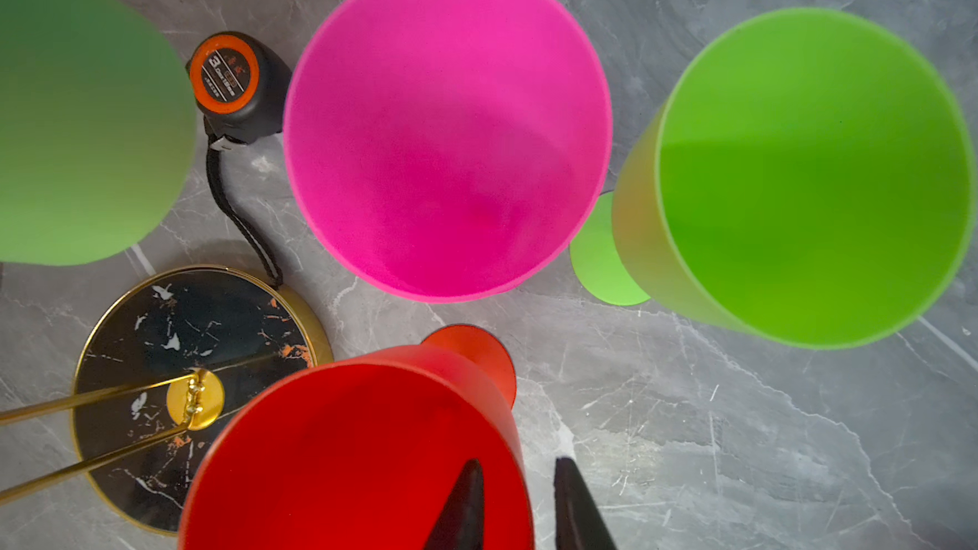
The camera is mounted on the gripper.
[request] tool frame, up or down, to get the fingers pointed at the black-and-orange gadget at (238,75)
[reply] Up.
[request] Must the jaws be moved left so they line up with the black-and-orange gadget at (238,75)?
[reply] yes
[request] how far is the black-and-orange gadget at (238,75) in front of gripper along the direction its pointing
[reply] Approx. 18.8 centimeters.
